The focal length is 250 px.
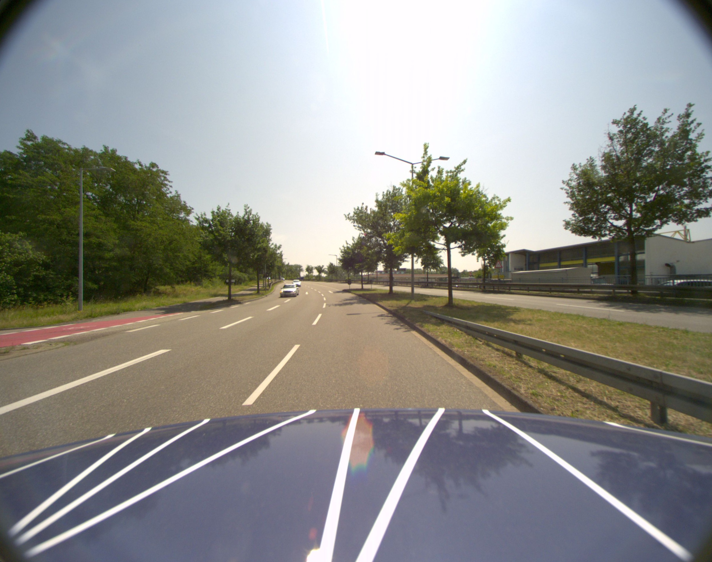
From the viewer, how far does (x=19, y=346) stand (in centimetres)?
781

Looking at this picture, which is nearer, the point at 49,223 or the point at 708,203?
the point at 708,203

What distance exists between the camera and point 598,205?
13395mm

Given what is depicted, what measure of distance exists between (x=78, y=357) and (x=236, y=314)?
7.61 meters

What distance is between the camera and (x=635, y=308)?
11112 mm

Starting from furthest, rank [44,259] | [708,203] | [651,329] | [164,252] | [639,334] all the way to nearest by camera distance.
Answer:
[164,252]
[44,259]
[708,203]
[651,329]
[639,334]

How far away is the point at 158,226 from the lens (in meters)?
24.5

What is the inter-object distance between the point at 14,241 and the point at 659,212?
3463 cm

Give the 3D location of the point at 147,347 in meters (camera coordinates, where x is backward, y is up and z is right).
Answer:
(-7.13, -1.81, -5.98)

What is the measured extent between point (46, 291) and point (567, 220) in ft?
112

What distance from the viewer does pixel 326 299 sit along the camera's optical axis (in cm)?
2280

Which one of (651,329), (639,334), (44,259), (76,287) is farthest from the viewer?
(76,287)

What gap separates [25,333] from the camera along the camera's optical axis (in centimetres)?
1058

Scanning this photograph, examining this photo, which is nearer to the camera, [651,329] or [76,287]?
[651,329]

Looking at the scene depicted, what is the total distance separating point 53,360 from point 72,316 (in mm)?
10980

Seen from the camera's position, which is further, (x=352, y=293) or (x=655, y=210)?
(x=352, y=293)

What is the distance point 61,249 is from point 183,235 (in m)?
8.83

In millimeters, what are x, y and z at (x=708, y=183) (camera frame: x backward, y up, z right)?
(-11789, 4722, 16557)

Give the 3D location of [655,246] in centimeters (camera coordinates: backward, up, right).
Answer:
(-2406, 361, 2869)

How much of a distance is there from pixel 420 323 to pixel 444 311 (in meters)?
3.68

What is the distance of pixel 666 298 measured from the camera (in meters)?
13.8

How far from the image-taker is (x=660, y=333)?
19.4 ft

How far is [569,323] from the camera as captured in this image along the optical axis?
7592mm
